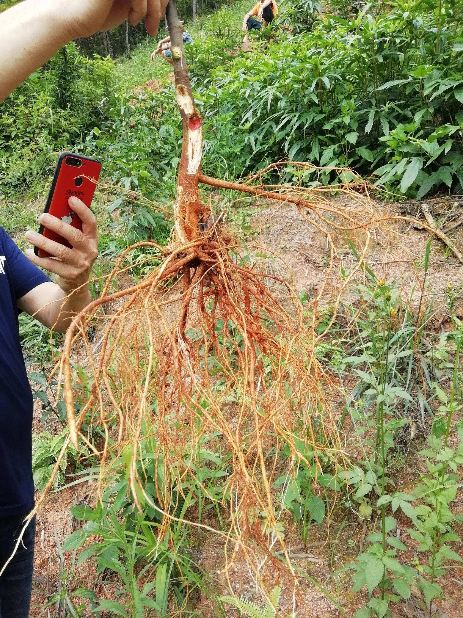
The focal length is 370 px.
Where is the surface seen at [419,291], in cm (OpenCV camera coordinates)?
(91, -8, 176)

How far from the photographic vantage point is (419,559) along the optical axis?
1.04 meters

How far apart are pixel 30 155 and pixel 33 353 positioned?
8.02 feet

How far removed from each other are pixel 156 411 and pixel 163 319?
1.51ft

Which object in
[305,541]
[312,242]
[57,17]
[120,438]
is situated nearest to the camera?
[120,438]

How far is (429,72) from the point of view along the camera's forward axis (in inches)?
78.7

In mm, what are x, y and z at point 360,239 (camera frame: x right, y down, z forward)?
(723, -388, 2055)

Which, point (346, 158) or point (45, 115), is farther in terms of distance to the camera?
point (45, 115)

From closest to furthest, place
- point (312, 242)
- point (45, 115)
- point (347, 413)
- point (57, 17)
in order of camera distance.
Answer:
1. point (57, 17)
2. point (347, 413)
3. point (312, 242)
4. point (45, 115)

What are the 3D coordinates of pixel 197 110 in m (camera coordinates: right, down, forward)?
(-0.09, -0.54, 1.00)

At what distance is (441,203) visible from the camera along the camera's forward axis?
213 centimetres

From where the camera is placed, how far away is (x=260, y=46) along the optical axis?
427 cm

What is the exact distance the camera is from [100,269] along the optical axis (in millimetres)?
2293

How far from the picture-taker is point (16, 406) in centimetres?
89

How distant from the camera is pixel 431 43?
2.20 metres

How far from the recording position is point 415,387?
1425 millimetres

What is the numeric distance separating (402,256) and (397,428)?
1.15 metres

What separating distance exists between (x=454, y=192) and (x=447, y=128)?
1.39ft

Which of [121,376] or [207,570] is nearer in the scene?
[121,376]

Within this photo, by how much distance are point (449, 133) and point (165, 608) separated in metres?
2.36

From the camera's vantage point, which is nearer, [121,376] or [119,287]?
[121,376]

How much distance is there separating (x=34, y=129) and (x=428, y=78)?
366 centimetres

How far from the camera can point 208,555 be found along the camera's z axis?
3.88 feet
